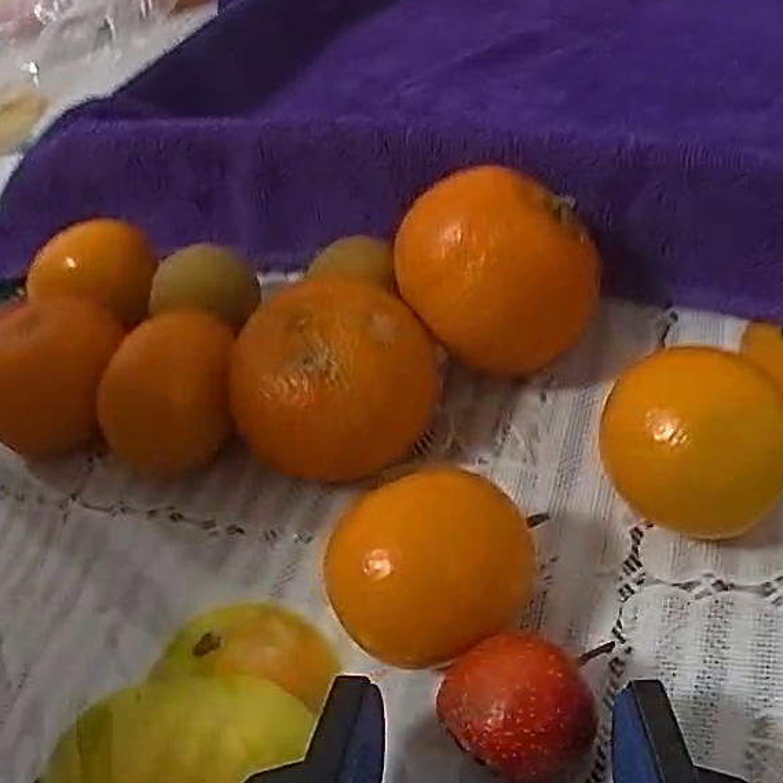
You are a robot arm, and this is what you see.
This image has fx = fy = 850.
Prompt: Which side of centre would the small red fruit at column 515, row 703 appear on in a copy of this photo wrongly mirrored left-to-right once, left or right?
Response: left

Prompt: To centre the small red fruit at column 515, row 703 in the frame, would a right or left pan of the camera help?
Response: right

